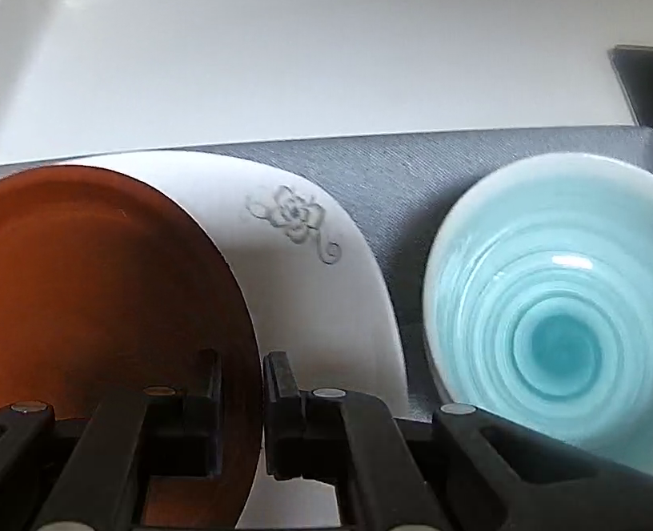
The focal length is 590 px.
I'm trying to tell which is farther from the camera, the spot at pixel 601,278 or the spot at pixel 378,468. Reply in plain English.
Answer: Farther: the spot at pixel 601,278
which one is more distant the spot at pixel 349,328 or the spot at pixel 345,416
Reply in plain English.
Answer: The farther one is the spot at pixel 349,328.
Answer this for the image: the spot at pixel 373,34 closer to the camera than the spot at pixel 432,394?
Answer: No.
